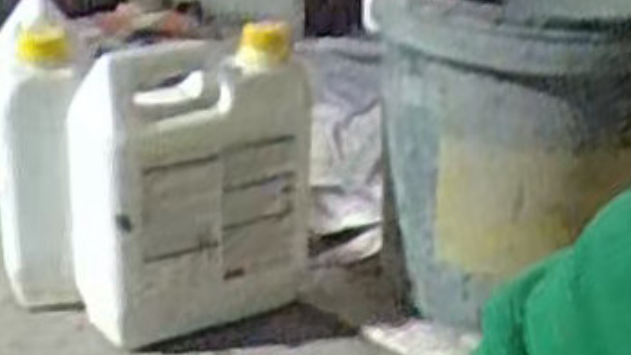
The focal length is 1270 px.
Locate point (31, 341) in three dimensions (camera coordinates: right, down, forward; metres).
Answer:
(-0.254, 0.146, 1.119)

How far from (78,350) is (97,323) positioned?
0.04m

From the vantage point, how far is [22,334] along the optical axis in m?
1.13

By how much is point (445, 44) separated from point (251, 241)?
24.8 cm

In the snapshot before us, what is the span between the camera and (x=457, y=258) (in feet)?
3.73

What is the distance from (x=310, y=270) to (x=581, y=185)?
0.921 feet

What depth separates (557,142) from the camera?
108.1 cm

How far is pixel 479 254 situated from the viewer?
1117 mm

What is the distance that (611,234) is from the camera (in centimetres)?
23.5

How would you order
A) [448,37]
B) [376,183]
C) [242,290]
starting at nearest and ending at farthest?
[448,37] → [242,290] → [376,183]

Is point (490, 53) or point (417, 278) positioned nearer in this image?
point (490, 53)

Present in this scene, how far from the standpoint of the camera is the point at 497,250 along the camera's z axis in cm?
110.0

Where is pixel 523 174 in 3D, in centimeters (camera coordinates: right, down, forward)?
(17.4, -0.2, 107.5)

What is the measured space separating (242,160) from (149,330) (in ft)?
0.57

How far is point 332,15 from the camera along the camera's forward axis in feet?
6.32

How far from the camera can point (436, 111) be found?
1120mm

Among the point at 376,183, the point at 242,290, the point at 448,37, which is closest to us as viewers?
the point at 448,37

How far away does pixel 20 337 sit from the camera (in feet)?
3.68

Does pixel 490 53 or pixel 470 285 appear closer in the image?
pixel 490 53

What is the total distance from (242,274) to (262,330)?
0.214 ft

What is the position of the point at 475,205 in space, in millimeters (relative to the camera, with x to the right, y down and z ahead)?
(135, 24, 1076)

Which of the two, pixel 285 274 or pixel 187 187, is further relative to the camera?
pixel 285 274

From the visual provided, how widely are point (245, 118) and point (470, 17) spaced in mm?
206
